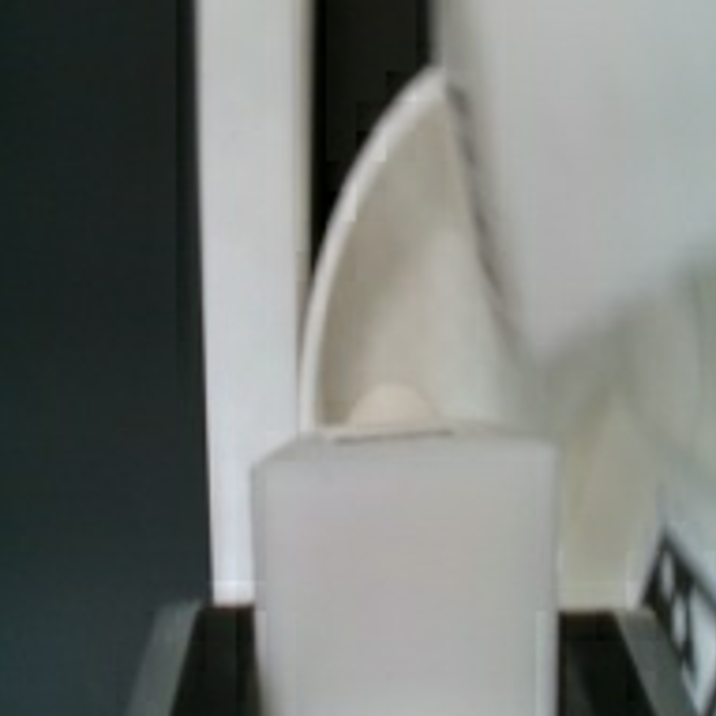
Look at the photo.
The real-world distance between the curved seat disc near column 417, row 268 and the held leg block near column 402, row 560 is approximately 0.087 m.
The curved seat disc near column 417, row 268 is at a depth of 0.151 m.
From the look of it, the held leg block near column 402, row 560 is 0.069 m from the camera.
In camera coordinates, the spot at column 481, row 50 has a depth of 0.065 m.
The spot at column 298, row 249 lies at roughly 0.131 m from the camera.
